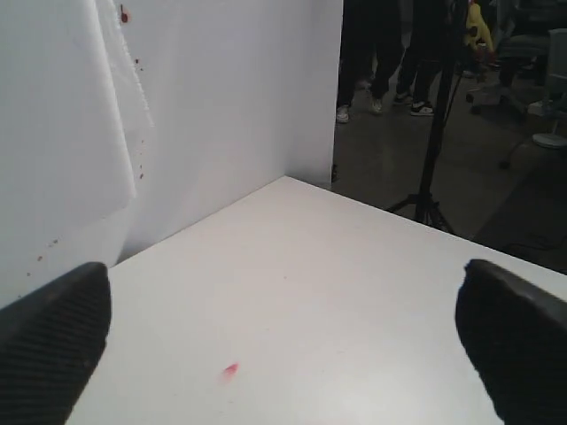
1. Camera-to-pixel (535, 88) range?
1. 295 centimetres
2. 514 centimetres
1
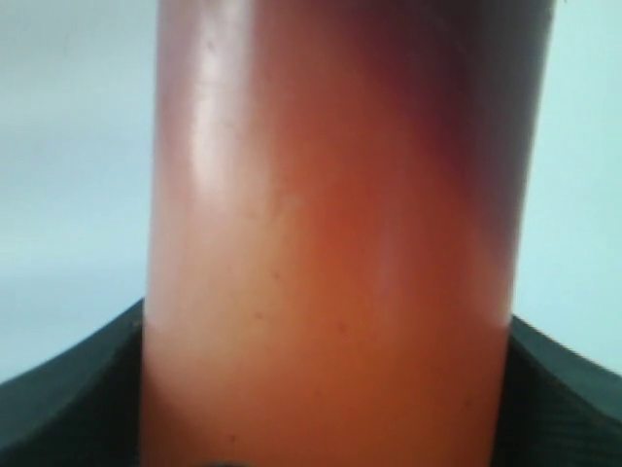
2. Camera-to-pixel (131, 236) range?
1. 46 centimetres
2. 22 centimetres
3. 99 centimetres
4. 213 centimetres
1
